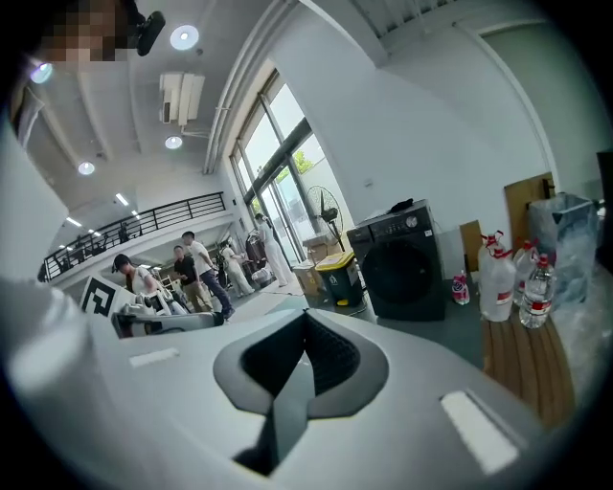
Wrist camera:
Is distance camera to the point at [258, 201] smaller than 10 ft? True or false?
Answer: False.
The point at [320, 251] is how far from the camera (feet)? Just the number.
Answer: 7.4
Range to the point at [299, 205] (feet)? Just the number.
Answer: 9.9
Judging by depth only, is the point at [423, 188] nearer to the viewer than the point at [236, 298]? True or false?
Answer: True.
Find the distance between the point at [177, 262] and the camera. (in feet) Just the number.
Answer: 8.2
